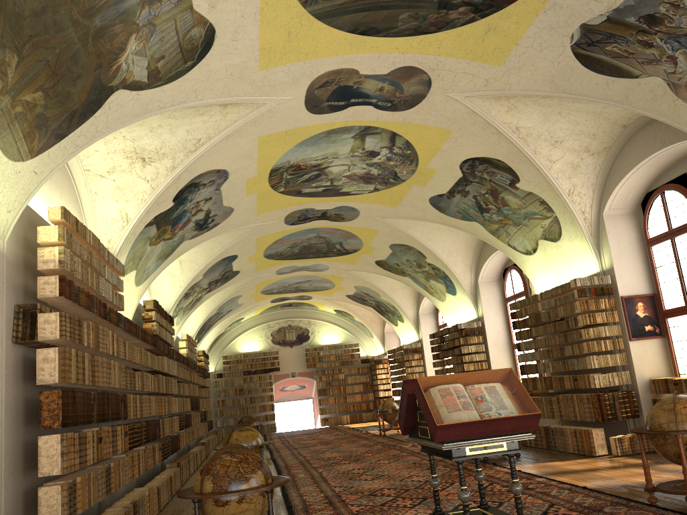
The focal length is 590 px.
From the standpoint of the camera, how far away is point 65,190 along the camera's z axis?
416 inches

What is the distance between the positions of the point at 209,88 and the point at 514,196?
326 inches

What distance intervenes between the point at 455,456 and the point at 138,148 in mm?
7927

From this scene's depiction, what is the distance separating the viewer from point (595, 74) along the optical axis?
32.7 ft

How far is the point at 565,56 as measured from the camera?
32.2 feet

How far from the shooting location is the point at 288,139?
42.2 feet

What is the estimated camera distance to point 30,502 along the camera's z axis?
7903mm

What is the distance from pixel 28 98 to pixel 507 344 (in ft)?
57.8

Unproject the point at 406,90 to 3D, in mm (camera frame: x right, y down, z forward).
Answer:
(1228, -3460, 11523)

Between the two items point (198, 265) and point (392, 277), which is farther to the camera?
point (392, 277)

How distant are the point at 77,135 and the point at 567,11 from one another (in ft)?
23.9

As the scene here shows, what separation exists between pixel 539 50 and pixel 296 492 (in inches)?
370

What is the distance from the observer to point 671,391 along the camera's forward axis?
481 inches

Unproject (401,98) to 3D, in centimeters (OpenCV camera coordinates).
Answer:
(115, -340, 1180)

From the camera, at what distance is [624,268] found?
13459 millimetres

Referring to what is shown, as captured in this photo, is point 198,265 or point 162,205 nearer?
point 162,205

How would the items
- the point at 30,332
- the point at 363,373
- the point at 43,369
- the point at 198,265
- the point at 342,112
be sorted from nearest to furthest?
the point at 43,369
the point at 30,332
the point at 342,112
the point at 198,265
the point at 363,373

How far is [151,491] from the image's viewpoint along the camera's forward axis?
1078 centimetres

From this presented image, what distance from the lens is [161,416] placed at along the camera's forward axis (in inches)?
753

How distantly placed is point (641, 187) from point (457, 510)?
8984 millimetres

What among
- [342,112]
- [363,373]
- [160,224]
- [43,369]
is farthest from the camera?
[363,373]

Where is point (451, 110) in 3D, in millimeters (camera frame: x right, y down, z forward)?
(2205, -3245, 12181)

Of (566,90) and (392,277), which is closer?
(566,90)
